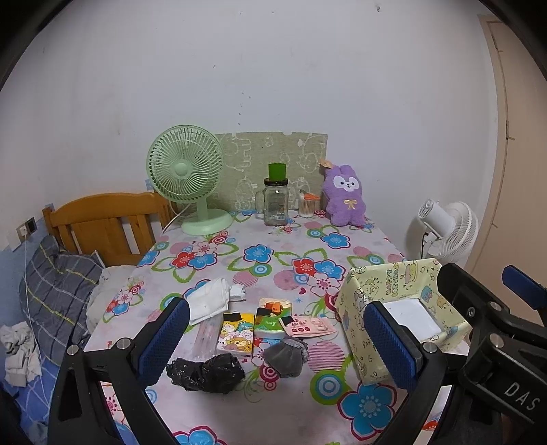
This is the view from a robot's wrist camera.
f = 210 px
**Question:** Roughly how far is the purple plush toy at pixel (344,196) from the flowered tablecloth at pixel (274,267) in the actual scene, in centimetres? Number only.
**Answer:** 33.9

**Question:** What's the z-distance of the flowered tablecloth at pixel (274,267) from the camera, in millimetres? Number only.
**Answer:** 467

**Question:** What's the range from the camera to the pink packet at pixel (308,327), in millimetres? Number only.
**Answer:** 291

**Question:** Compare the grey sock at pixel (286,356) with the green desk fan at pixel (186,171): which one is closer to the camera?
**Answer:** grey sock

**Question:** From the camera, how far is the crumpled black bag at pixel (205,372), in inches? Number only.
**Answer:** 8.5

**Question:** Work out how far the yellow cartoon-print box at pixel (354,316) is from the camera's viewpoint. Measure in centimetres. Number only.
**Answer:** 26.0

